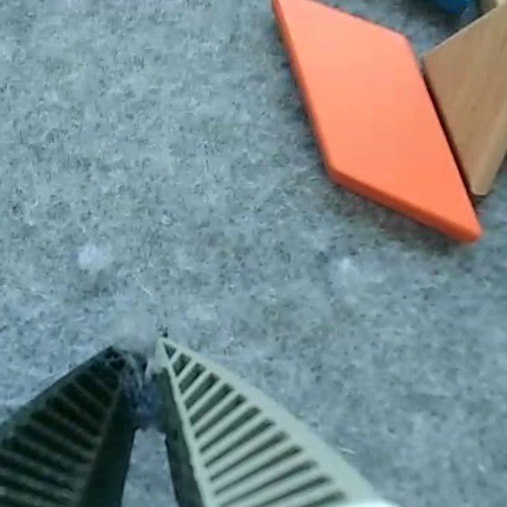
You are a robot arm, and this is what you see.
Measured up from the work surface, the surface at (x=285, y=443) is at 47 millimetres.
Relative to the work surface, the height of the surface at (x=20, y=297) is 0 millimetres.
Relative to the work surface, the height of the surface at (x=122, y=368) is 25 millimetres.
